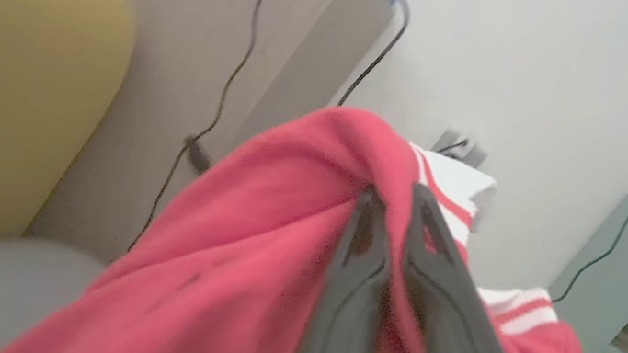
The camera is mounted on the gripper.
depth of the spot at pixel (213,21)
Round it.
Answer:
roughly 64 centimeters
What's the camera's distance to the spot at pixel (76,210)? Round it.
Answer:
roughly 71 centimeters
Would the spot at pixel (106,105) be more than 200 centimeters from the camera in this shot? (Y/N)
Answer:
N
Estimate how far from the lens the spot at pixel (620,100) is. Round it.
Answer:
roughly 76 centimeters
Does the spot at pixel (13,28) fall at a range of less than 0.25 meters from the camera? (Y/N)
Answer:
N
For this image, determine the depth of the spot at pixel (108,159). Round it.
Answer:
roughly 69 centimeters
